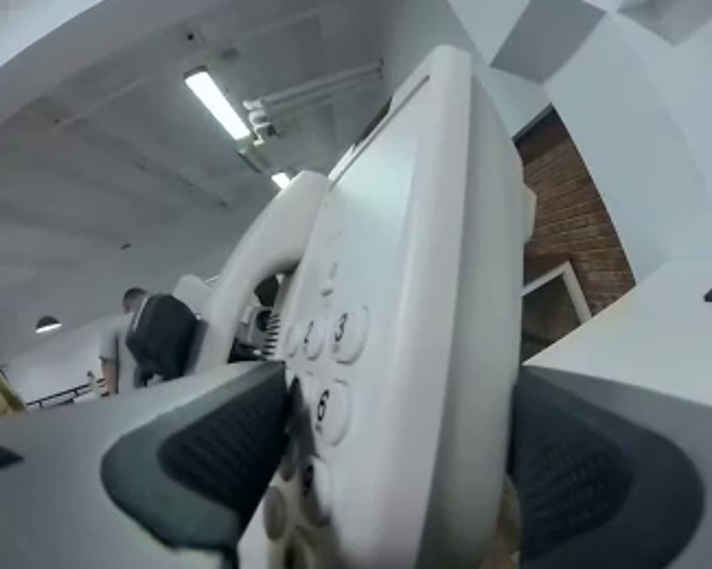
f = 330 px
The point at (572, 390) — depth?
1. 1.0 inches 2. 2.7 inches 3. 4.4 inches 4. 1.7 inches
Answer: 2. 2.7 inches
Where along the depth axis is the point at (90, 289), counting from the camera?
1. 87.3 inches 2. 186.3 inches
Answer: 2. 186.3 inches
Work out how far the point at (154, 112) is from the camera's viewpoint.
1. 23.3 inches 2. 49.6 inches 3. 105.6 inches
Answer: 3. 105.6 inches
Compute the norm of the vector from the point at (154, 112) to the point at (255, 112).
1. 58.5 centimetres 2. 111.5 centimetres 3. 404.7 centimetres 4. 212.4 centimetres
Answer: 2. 111.5 centimetres
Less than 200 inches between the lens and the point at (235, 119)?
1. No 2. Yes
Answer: 2. Yes
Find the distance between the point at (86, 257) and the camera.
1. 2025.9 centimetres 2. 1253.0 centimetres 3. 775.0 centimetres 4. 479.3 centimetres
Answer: 4. 479.3 centimetres
